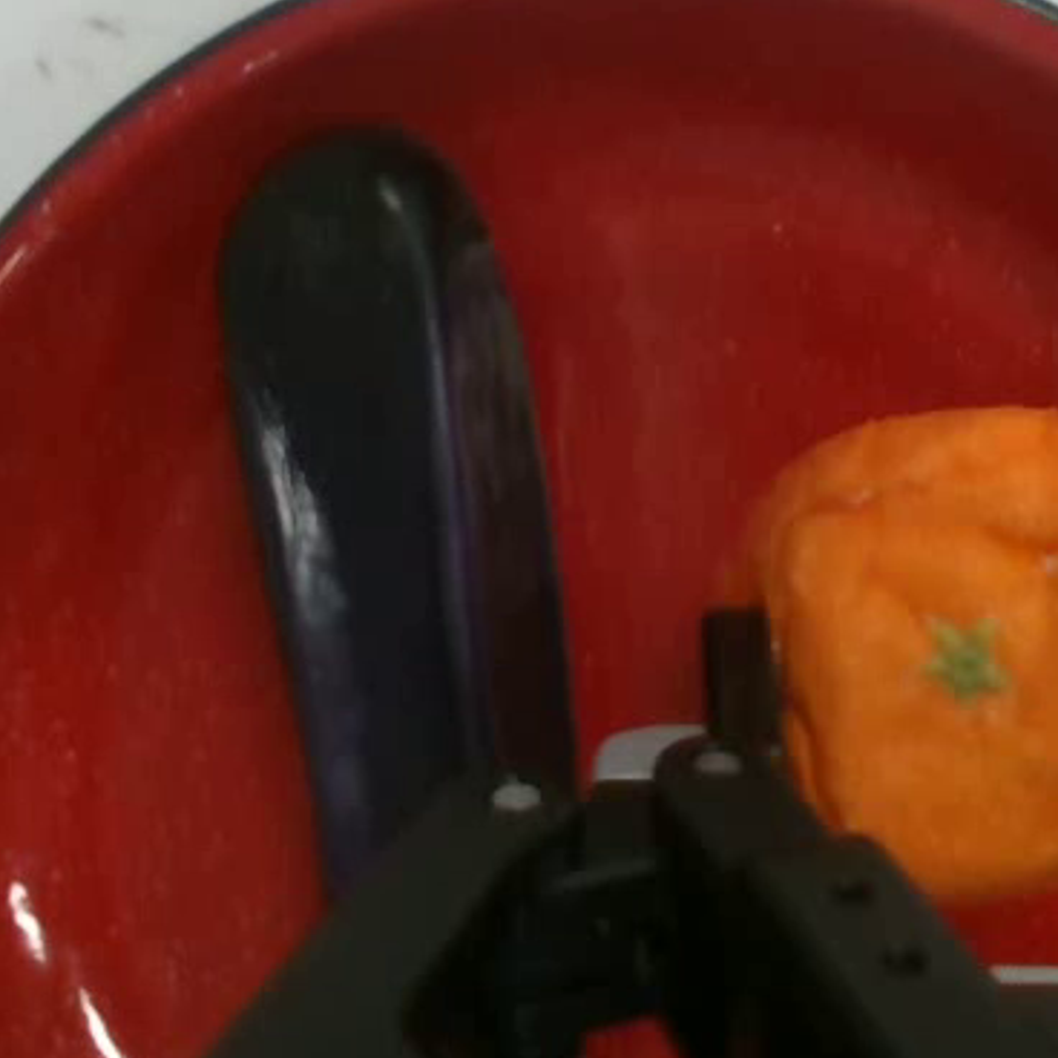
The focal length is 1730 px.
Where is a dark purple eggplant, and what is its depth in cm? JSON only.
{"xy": [378, 516], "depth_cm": 23.2}
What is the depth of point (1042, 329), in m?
0.259
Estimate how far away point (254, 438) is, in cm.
23.7
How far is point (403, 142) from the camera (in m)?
0.245
